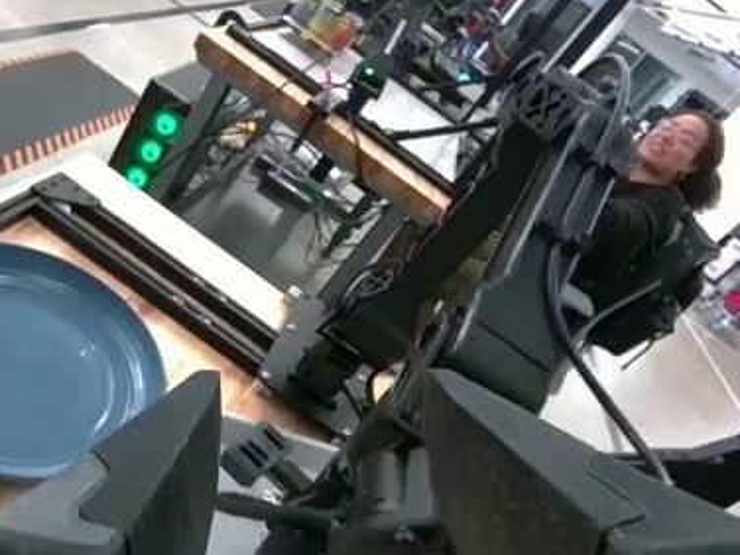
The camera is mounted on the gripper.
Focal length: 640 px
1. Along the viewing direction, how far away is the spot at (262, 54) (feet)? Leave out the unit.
5.7
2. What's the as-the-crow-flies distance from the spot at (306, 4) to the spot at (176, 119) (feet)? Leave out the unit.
1.9
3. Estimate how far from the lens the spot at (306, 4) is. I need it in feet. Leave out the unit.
7.1
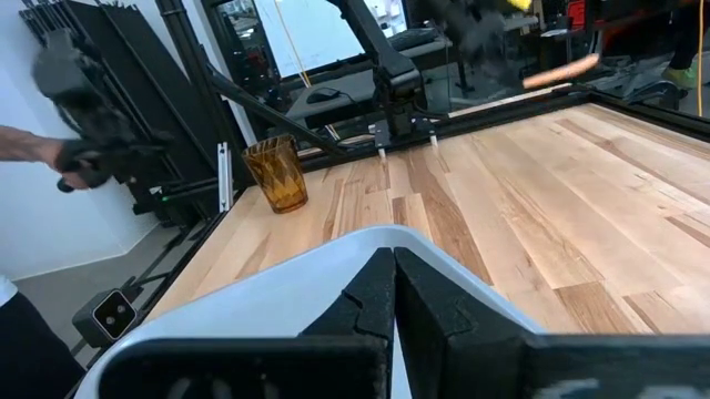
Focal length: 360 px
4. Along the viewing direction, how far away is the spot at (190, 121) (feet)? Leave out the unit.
9.6
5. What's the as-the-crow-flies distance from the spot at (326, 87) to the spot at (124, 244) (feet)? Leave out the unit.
8.1
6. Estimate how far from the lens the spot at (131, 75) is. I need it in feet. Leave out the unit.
8.3
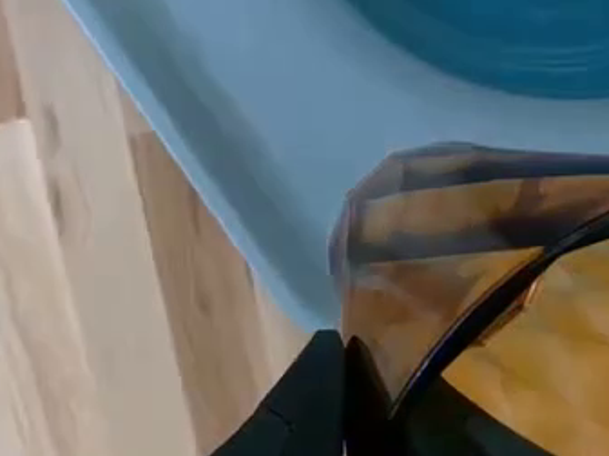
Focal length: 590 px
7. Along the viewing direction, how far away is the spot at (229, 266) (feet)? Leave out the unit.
0.9
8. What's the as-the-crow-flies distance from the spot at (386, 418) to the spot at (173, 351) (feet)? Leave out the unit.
0.7
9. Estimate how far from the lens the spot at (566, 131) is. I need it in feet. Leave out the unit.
0.9
